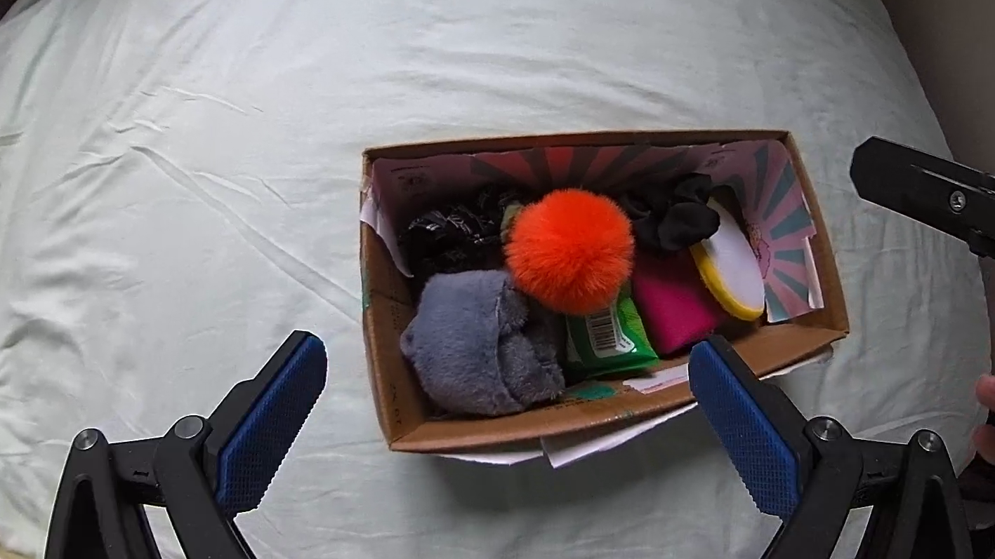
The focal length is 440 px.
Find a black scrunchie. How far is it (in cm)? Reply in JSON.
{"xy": [674, 220], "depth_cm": 28.0}
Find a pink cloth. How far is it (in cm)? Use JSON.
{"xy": [670, 308], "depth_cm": 29.3}
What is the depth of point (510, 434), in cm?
20.3
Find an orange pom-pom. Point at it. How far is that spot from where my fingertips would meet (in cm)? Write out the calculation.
Where the fingertips would meet: at (508, 331), depth ≈ 13.1 cm
Orange pom-pom: at (569, 250), depth ≈ 23.4 cm
Forward = object depth - fingertip depth = 23.4 - 13.1 = 10.3 cm
Right of the fingertips ≈ 3.3 cm
Down from the fingertips ≈ -1.7 cm
Total distance = sqrt(forward^2 + right^2 + down^2) = sqrt(10.3^2 + 3.3^2 + (-1.7)^2) = 10.9 cm
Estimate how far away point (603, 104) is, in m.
0.389
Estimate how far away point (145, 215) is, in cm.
31.4
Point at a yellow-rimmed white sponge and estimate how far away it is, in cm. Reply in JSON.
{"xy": [731, 268], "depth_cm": 29.2}
